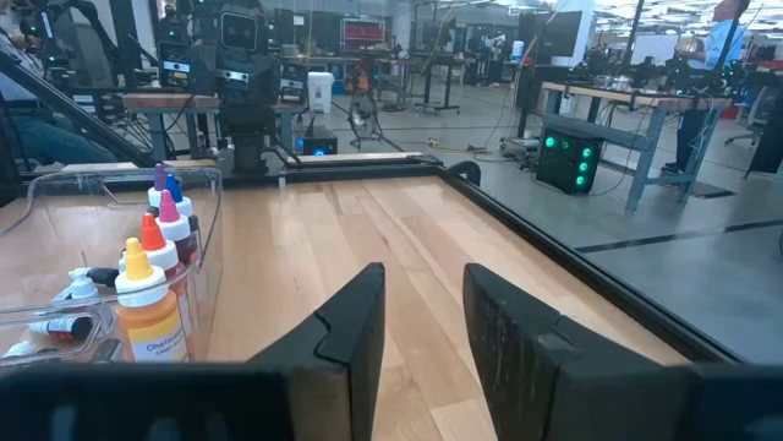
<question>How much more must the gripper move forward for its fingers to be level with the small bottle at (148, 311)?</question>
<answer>110 mm along the approach axis.</answer>
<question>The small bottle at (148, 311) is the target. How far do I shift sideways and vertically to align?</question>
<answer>Adjust 160 mm to the left and 82 mm down.</answer>
